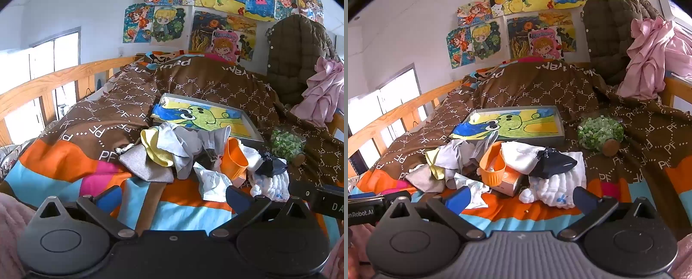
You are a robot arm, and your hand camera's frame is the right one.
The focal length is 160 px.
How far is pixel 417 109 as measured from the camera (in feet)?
2.21

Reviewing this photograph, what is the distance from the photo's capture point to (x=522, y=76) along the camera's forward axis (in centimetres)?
77.0

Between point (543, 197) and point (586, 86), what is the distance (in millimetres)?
580

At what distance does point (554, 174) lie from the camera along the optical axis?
0.30m

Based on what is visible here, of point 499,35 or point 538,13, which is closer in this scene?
point 538,13

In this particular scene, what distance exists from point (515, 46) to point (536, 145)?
1033 millimetres

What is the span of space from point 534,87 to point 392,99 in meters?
2.00

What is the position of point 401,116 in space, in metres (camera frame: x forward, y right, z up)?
(0.567, -0.551, 0.152)

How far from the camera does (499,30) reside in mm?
1021

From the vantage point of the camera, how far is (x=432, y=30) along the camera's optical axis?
1033mm

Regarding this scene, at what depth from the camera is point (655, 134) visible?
0.30 m

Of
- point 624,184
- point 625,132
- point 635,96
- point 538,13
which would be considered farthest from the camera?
point 538,13

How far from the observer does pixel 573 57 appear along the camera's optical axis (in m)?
1.06

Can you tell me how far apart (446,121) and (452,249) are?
2.048 feet

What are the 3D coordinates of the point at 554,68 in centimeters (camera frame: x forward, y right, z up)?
(77.0, 17.3, 43.7)

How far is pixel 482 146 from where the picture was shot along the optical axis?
0.36 m

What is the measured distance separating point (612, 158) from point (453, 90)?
0.98 metres

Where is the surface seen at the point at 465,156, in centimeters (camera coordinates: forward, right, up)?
(37.0, -13.5, -1.7)

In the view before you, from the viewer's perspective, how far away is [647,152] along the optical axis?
28.2cm

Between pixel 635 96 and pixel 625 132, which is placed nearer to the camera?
pixel 625 132

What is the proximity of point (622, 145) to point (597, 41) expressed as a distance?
73.0 centimetres

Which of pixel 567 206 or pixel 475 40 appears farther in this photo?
pixel 475 40

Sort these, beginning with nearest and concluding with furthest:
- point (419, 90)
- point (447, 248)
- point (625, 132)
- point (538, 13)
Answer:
1. point (447, 248)
2. point (625, 132)
3. point (538, 13)
4. point (419, 90)
